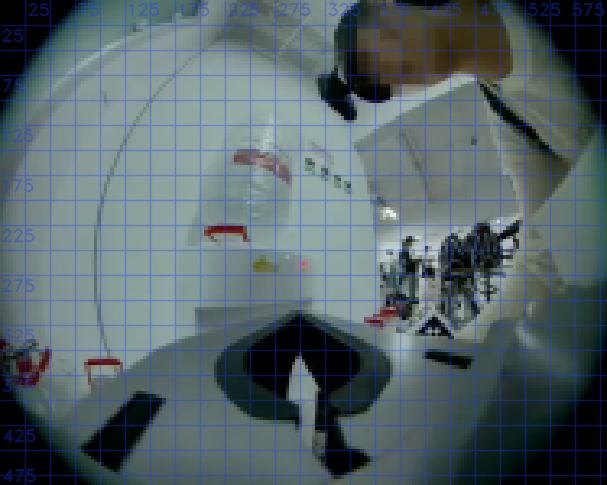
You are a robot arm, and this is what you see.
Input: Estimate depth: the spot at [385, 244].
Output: Approximately 5712 millimetres.
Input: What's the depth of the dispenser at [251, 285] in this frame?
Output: Approximately 246 millimetres.
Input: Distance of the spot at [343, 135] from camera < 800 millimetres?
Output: No.
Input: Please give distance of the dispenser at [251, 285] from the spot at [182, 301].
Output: Approximately 119 millimetres.
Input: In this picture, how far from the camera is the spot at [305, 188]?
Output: Approximately 787 millimetres.
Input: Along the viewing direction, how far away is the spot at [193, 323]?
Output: Approximately 177 millimetres.
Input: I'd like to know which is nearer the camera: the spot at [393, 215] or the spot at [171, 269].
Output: The spot at [171, 269].
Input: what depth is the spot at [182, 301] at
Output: Approximately 175 millimetres.
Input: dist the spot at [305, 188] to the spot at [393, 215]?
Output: Approximately 5262 millimetres.
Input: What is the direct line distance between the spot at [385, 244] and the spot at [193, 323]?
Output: Approximately 6720 millimetres.
